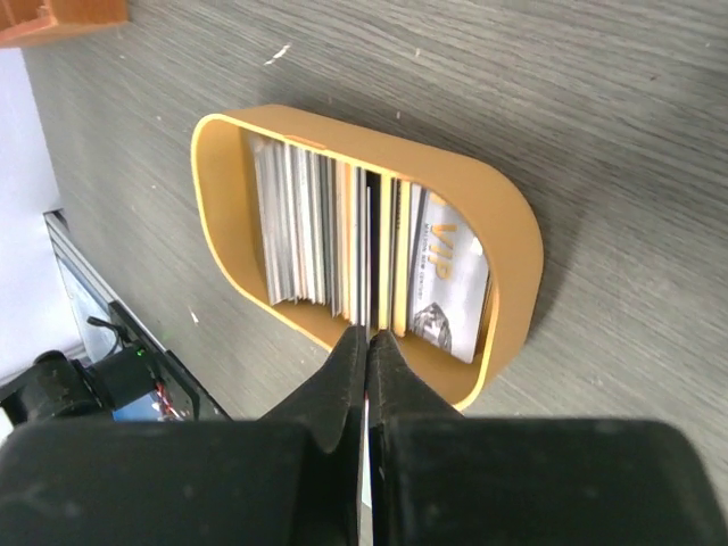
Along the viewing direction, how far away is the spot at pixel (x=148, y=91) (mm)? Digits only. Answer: 365
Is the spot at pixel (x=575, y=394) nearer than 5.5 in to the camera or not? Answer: Nope.
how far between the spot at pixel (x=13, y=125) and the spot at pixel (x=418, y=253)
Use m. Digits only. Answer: 0.664
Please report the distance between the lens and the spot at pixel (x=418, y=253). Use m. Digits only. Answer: 0.212
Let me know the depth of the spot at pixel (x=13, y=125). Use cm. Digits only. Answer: 64.0
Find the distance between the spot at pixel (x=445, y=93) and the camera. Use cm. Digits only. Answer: 19.2
